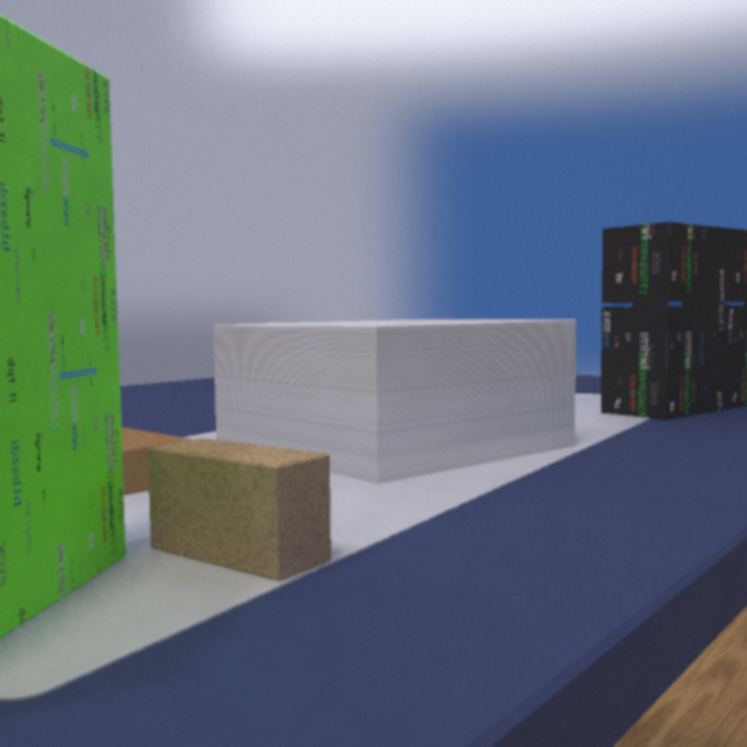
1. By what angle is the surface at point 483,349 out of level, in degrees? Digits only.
90
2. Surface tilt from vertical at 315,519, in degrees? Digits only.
0
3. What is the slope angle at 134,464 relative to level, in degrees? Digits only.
90
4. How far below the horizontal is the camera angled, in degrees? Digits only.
4
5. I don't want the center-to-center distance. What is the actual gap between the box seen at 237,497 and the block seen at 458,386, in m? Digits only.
0.10
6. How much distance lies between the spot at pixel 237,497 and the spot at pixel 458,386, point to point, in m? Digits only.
0.18
